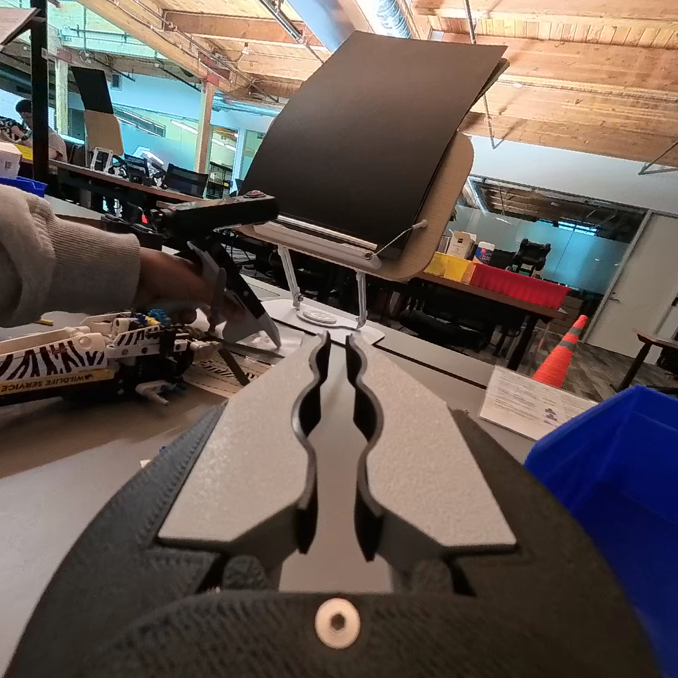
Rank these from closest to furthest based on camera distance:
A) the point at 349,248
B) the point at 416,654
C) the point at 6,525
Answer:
the point at 416,654, the point at 6,525, the point at 349,248

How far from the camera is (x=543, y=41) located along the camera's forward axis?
15.223ft

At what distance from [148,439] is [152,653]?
0.237 m

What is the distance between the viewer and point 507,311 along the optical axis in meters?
1.714

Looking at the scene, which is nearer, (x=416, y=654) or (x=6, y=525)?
(x=416, y=654)

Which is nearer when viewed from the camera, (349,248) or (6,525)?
(6,525)

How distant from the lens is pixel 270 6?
4.614 metres

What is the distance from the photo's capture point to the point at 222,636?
45 millimetres

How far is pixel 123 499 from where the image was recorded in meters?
0.068

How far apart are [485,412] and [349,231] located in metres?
0.310

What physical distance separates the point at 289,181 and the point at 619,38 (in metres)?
5.679

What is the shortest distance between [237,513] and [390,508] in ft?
0.093

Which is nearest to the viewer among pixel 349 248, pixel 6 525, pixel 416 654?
pixel 416 654

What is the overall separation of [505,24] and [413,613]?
6.081 metres

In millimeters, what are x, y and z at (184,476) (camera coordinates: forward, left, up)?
(73, 32, -29)

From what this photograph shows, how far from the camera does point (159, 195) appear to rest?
255.1cm

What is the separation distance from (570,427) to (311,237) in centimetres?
43.4

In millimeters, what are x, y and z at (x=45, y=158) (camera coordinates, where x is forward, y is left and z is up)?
(1526, 1158, 696)

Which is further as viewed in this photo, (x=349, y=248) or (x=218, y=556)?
(x=349, y=248)

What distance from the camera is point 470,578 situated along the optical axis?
0.056 m

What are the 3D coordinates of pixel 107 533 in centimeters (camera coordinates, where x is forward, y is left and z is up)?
(6.2, 4.1, -3.5)

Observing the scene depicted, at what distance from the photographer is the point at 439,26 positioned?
496.9 cm

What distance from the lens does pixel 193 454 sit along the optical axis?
79 millimetres
